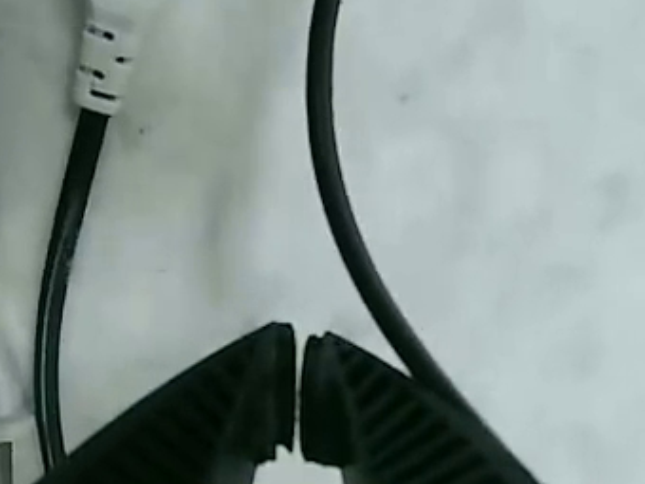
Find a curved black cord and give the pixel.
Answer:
(321, 105)

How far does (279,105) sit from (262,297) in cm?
3.8

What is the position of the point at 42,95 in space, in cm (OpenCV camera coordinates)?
(-5.3, -2.8, 16.4)

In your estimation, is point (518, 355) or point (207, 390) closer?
point (207, 390)

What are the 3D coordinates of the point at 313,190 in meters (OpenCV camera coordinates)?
(-0.002, -0.010, 0.165)

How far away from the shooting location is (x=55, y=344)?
0.573 ft

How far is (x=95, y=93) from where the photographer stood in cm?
16.0

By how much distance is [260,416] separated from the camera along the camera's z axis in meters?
0.122

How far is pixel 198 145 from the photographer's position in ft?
0.540

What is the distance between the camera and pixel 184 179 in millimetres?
166

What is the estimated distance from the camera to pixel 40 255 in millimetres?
172

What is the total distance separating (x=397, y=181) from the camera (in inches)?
6.45

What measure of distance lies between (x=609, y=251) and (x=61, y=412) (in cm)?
11.6

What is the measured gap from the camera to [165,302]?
0.567ft

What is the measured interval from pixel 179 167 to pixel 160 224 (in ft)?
0.040

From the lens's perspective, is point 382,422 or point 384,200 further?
point 384,200

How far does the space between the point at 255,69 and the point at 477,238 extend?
0.175ft

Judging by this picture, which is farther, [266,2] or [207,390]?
[266,2]
